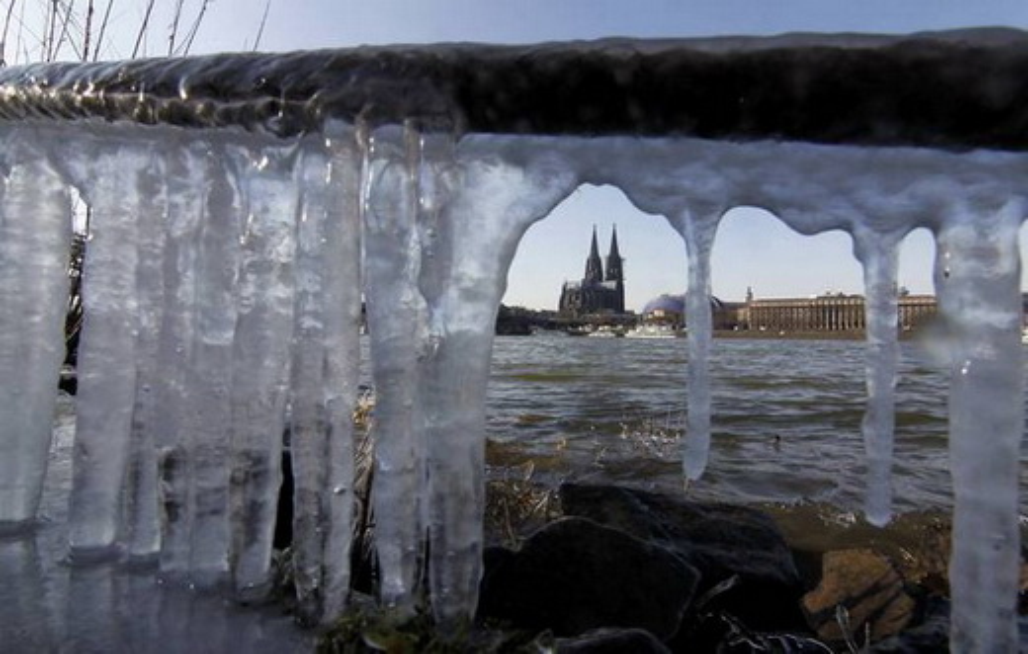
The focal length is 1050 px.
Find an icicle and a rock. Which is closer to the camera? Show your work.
Icicle: at (342, 360), depth ~ 76.2 cm
Rock: at (706, 548), depth ~ 133.9 cm
Comparison: 76.2 < 133.9
Closer: icicle
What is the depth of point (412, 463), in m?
0.737
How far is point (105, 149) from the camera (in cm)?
83.1
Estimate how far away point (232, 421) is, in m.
0.797
